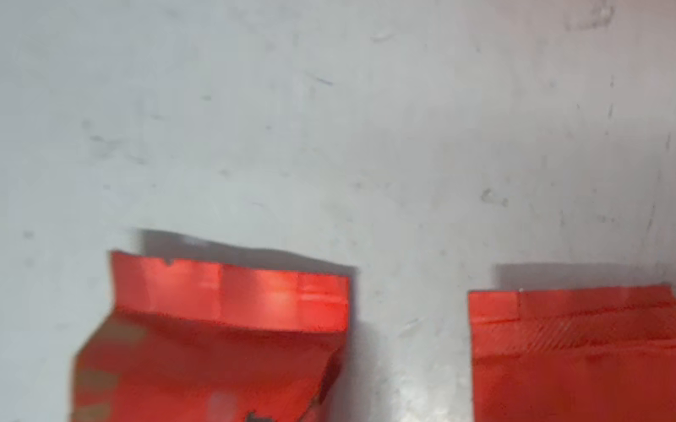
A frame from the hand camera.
Q: distance between the point at [389, 348] and the point at [51, 99]?
A. 1.6 in B. 0.8 in C. 3.5 in
=> C. 3.5 in
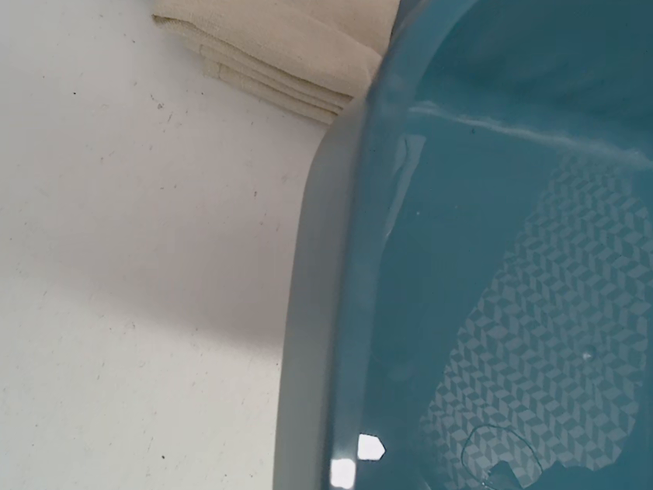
Q: distance between the point at [184, 248] and the point at [543, 488]?
A. 14.4 in B. 7.8 in
=> B. 7.8 in
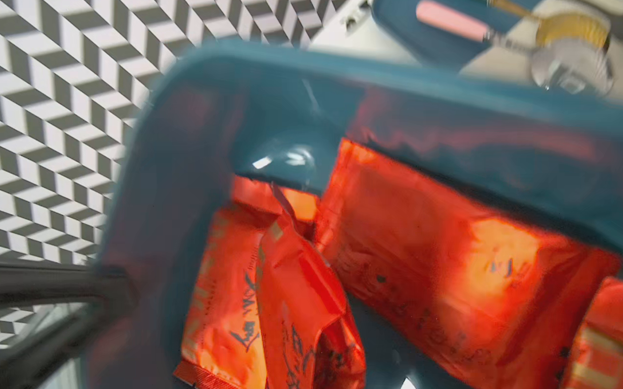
Q: distance between the point at [433, 25] and the point at [485, 37]?
A. 3.6 in B. 1.0 in C. 2.4 in D. 1.6 in
=> C. 2.4 in
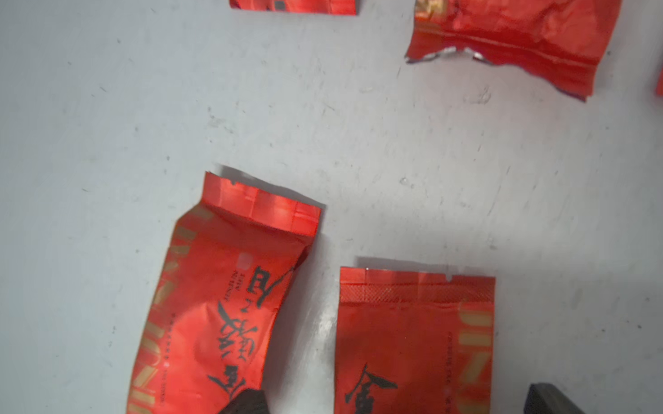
Q: distance between the point at [205, 327] and the point at [160, 24]?
A. 5.2 in B. 9.2 in
=> A. 5.2 in
